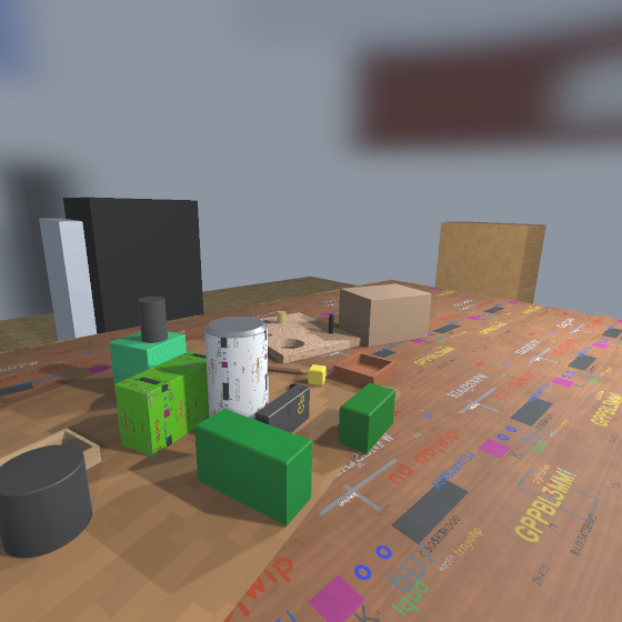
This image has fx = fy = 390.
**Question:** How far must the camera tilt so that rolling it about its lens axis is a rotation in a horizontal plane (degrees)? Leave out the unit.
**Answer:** 75

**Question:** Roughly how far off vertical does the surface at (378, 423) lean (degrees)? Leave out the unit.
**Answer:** 0

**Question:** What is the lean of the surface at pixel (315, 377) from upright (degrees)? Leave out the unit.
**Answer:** 1

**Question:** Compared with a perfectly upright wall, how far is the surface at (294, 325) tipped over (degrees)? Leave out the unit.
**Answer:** 90

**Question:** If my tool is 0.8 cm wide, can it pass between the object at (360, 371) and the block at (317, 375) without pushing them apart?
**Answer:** yes

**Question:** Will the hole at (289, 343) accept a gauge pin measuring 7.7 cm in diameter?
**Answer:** no

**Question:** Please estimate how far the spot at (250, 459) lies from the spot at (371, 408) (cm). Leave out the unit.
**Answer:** 14.4

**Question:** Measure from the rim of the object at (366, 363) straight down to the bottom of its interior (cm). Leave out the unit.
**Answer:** 1.5

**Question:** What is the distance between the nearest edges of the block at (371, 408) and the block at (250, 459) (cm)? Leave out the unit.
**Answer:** 8.5

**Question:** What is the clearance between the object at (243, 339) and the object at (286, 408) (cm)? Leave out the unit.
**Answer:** 0.9

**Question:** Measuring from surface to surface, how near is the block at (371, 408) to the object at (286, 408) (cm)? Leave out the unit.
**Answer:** 5.3

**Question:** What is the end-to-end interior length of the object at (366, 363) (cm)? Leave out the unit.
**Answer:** 6.2

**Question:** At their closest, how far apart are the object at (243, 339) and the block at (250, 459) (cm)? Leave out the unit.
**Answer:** 3.2

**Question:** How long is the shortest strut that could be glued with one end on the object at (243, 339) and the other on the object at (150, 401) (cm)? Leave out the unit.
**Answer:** 0.7

